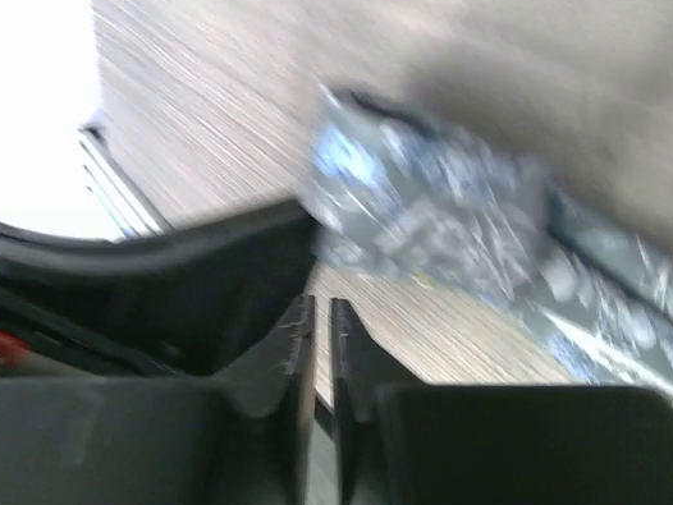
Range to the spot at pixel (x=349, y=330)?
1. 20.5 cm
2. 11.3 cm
2.
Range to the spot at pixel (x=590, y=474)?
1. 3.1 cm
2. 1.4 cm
1.
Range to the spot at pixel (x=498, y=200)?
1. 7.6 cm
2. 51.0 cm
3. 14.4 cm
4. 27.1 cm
3.
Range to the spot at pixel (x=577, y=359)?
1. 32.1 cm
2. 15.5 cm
2.
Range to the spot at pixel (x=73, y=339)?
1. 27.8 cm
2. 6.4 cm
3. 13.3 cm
3.
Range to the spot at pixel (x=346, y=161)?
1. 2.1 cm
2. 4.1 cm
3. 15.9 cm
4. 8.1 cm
3.
